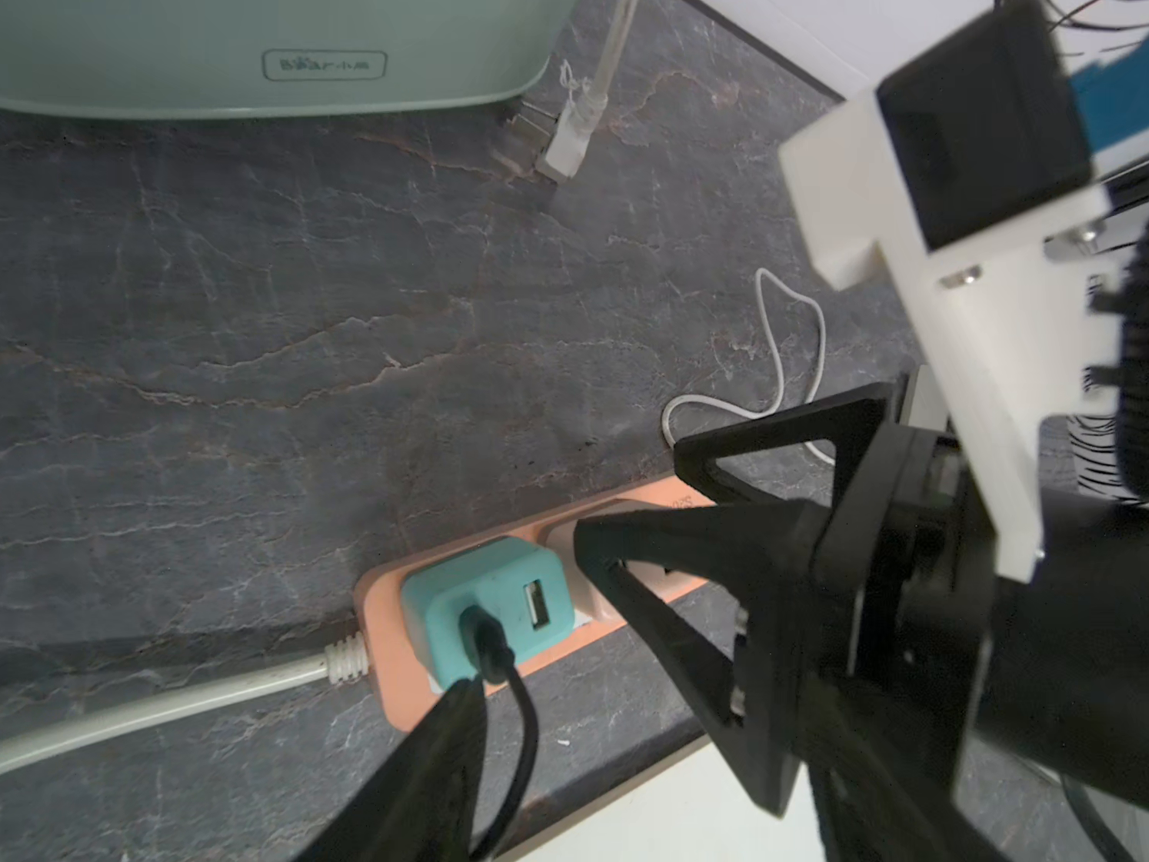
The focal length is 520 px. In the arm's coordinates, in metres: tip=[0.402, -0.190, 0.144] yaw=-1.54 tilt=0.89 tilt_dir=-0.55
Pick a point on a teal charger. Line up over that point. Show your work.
Teal charger: at (506, 577)
Going straight down, the gripper lands at: (512, 641)
Gap right in the picture ≈ 0.001 m
Gap up in the picture ≈ 0.016 m
Picture right, in the arm's axes = (cos(yaw), sin(yaw)) = (cos(-1.54), sin(-1.54)) = (0.031, -1.000)
Picture up, in the arm's axes = (-sin(yaw), cos(yaw)) = (1.000, 0.031)
Move = gap right × picture right + gap up × picture up = 0.001 × (0.031, -1.000) + 0.016 × (1.000, 0.031) = (0.016, -0.001) m
Goal = tip + move = (0.402, -0.190) + (0.016, -0.001) = (0.418, -0.191) m
Distance to move = √(0.016² + (-0.001)²) = 0.016 m
Lined up before the move (within 0.02 m)? 0.016 < 0.02, so yes
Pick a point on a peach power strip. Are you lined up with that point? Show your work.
Peach power strip: at (404, 688)
Going straight down, the gripper lands at: (512, 641)
Gap right in the picture ≈ -0.019 m
Gap up in the picture ≈ -0.018 m
Picture right, in the arm's axes = (cos(yaw), sin(yaw)) = (cos(-1.54), sin(-1.54)) = (0.031, -1.000)
Picture up, in the arm's axes = (-sin(yaw), cos(yaw)) = (1.000, 0.031)
Move = gap right × picture right + gap up × picture up = -0.019 × (0.031, -1.000) + (-0.018) × (1.000, 0.031) = (-0.019, 0.018) m
Goal = tip + move = (0.402, -0.190) + (-0.019, 0.018) = (0.383, -0.172) m
Distance to move = √((-0.019)² + 0.018²) = 0.026 m
Lined up (within 0.02 m)? 0.026 ≥ 0.02, so no
